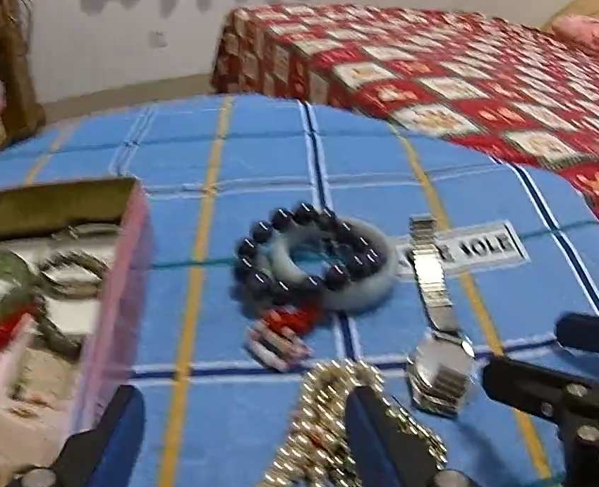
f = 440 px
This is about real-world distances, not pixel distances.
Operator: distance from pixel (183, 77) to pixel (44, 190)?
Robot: about 2135 millimetres
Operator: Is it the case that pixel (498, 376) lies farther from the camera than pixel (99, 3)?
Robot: nope
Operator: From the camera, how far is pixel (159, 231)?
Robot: about 271 millimetres
